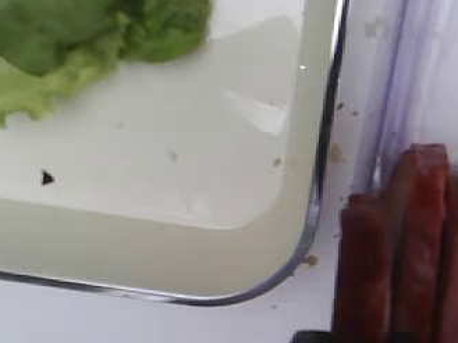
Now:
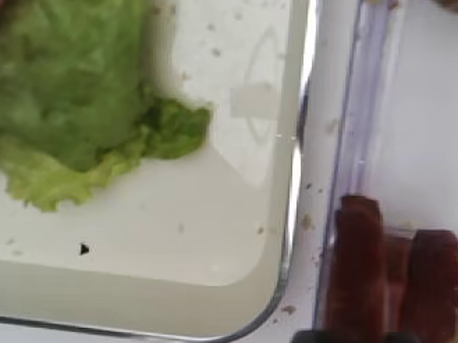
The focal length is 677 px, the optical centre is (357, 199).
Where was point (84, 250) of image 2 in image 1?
[47, 180]
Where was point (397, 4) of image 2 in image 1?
out of view
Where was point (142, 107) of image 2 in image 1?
out of view
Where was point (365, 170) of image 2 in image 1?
[415, 87]
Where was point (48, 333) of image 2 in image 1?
[3, 283]
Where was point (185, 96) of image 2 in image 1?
out of view
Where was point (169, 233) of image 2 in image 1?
[155, 163]
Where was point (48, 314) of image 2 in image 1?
out of view
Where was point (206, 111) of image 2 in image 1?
out of view
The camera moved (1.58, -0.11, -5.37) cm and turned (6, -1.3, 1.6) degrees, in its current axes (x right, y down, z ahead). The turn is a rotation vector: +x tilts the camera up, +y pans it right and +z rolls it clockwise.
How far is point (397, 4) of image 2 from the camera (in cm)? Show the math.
Match in image 1: out of view, so can't triangulate
Estimated depth ~ 21.7 cm
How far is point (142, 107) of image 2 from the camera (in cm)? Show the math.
Match in image 1: out of view, so can't triangulate
Estimated depth ~ 20.7 cm
